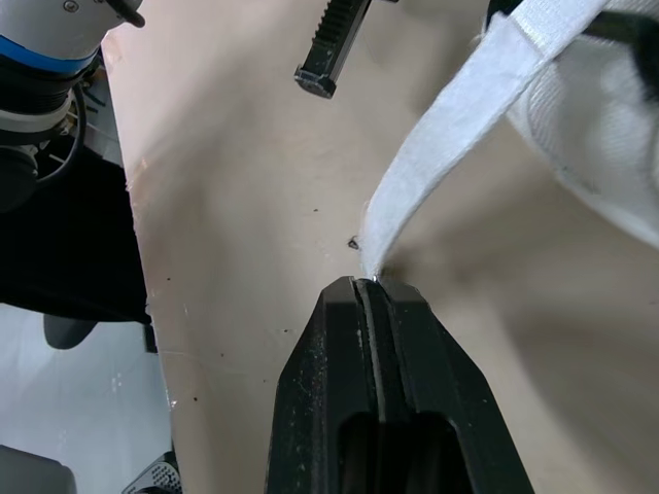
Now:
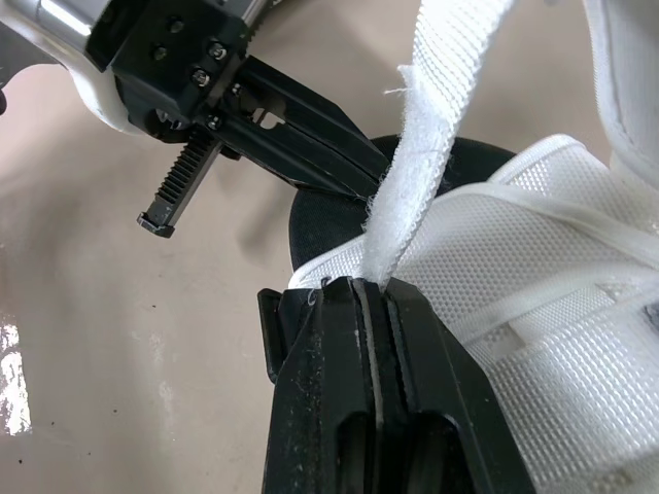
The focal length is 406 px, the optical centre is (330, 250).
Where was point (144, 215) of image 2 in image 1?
[303, 67]
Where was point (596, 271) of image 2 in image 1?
out of view
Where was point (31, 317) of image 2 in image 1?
[187, 259]
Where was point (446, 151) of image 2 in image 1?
moved
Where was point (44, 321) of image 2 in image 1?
[200, 259]
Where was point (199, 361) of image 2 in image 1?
hidden
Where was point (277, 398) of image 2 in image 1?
on the gripper
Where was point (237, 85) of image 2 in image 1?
out of view
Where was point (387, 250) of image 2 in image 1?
moved
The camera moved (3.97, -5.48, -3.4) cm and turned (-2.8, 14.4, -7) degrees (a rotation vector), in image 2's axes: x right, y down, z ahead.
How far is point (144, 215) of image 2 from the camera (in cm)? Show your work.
Same point in image 1: (303, 67)
Lens distortion: small
With the camera's turn undone = (303, 67) rotated by (2.8, -14.4, 7) degrees = (221, 25)
Shift in y = 25 - 215 = -190 px
Pixels from centre = 25 - 250 = -225 px
Depth = (focal length * move down - pixels from centre * move ahead) / shift = (406 * (-5.48) - (-225) * (-3.4)) / (-190) = (-2224.88 - 765) / (-190) = -2989.88 / (-190) = 15.7 cm
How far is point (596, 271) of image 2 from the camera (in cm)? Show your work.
Same point in image 1: out of view, so can't triangulate
Depth by eye ~ 10.6 cm
